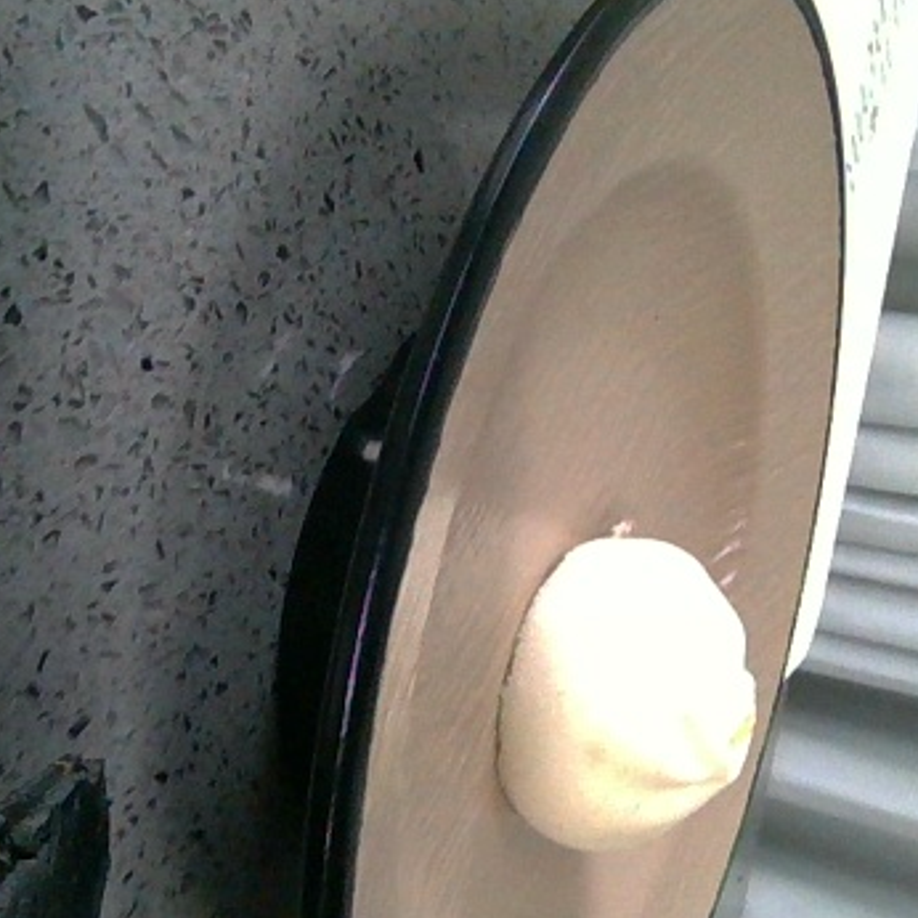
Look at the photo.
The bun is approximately 44 millimeters in width.
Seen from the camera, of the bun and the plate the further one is the plate.
